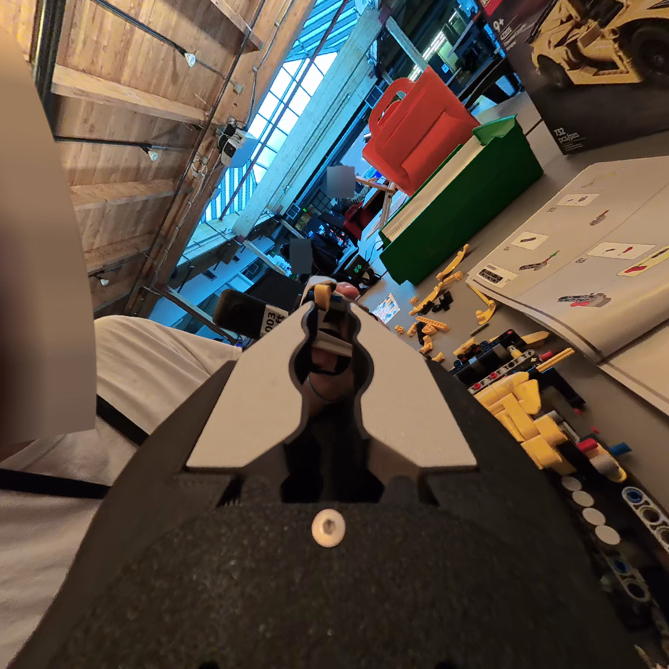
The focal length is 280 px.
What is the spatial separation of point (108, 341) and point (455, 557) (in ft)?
1.49

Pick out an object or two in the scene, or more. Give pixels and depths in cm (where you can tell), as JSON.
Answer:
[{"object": "white tag", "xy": [272, 320]}, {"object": "open booklet", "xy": [593, 260], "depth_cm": 25.3}]

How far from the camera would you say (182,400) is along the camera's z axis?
1.279 feet

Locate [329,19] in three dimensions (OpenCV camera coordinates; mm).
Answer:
(-84, -5603, 4996)

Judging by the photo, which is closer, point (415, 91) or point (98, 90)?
point (415, 91)

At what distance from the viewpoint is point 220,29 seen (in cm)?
358.0

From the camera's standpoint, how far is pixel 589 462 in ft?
0.47

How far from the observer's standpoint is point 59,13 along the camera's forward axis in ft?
5.96

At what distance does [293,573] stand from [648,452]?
215mm

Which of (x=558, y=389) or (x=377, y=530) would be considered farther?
(x=558, y=389)

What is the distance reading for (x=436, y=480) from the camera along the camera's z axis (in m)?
0.06

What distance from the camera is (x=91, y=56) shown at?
2602 millimetres

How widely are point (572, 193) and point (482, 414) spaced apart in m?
0.43

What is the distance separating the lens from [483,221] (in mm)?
491

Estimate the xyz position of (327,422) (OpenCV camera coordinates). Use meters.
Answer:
(-0.012, 0.137, 0.439)

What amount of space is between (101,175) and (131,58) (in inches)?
55.07

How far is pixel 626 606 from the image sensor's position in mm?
116

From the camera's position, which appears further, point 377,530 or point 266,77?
point 266,77
